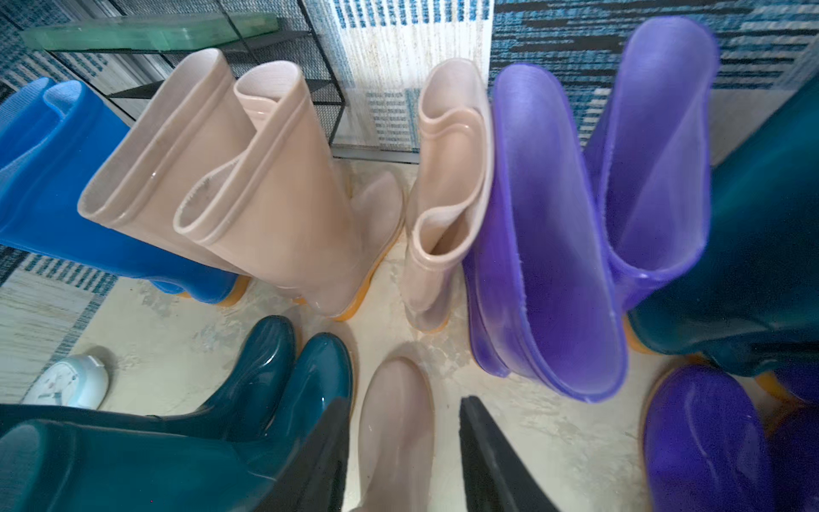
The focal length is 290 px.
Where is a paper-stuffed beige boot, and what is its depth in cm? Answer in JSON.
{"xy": [450, 126], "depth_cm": 19.6}
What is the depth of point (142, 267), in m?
0.329
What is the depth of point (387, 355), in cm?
39.1
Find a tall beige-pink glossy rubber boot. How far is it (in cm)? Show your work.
Location: (396, 429)
Edges: (358, 433), (433, 436)
Span in pixels = sqrt((433 - 358)^2 + (436 - 433)^2) = 75 px
Real span: about 8.8 cm
Distance from the camera = focal length * real span / span in pixels = 290 * 8.8 / 75 = 34.0 cm
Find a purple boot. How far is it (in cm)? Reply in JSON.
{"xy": [706, 459], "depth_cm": 25.6}
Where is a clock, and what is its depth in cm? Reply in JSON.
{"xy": [72, 385], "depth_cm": 42.0}
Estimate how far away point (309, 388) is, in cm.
34.7
